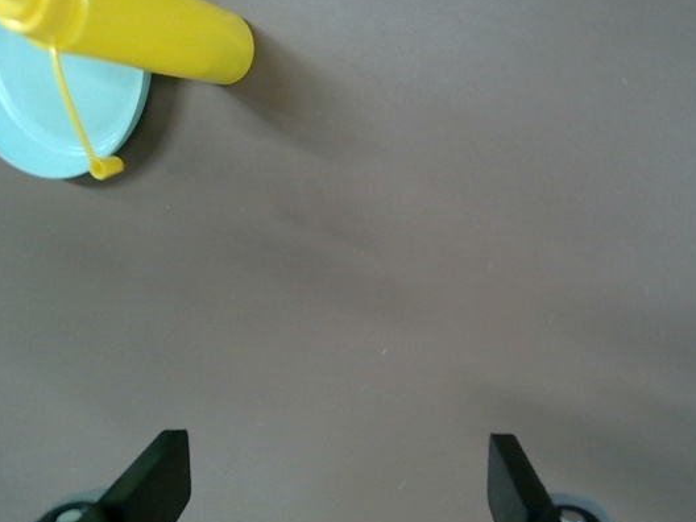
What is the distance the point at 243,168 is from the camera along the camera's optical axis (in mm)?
370

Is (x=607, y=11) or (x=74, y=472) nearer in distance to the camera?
(x=607, y=11)

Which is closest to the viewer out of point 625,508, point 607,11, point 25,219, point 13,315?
point 607,11

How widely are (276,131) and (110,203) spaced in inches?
6.51

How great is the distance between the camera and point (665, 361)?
0.954 ft

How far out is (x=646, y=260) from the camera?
28.3cm

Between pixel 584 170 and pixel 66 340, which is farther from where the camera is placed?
pixel 66 340

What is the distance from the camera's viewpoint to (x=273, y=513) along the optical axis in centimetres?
43.1

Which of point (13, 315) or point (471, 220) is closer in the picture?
point (471, 220)

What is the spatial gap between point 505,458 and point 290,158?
268 mm

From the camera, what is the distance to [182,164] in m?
0.39

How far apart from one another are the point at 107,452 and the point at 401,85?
42.8cm

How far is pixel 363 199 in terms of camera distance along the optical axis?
0.34m

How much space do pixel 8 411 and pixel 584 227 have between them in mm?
567

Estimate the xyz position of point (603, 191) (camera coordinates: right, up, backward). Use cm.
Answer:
(14.7, 4.0, -28.4)

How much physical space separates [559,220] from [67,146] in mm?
372

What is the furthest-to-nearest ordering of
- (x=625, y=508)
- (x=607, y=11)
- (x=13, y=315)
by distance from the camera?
(x=13, y=315) > (x=625, y=508) > (x=607, y=11)

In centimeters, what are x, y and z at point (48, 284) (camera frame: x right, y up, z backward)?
(-26.9, -2.1, -47.2)

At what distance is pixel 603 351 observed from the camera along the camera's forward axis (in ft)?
0.99

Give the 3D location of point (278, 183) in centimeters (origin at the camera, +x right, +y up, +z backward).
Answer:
(-4.8, 5.4, -36.1)

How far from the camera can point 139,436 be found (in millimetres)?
471

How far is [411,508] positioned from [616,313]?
0.21 meters

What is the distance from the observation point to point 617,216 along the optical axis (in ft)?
0.93
